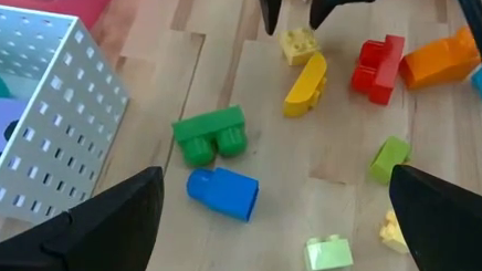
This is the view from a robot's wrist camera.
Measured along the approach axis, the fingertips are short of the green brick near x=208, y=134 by 19.8 cm.
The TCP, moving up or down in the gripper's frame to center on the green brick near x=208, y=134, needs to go 6.8 cm down.
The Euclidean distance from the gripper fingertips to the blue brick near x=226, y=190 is 19.2 cm.
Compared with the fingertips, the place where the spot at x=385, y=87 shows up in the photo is higher.
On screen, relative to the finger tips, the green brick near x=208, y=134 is higher.
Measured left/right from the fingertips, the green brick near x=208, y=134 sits 4.5 cm to the left.
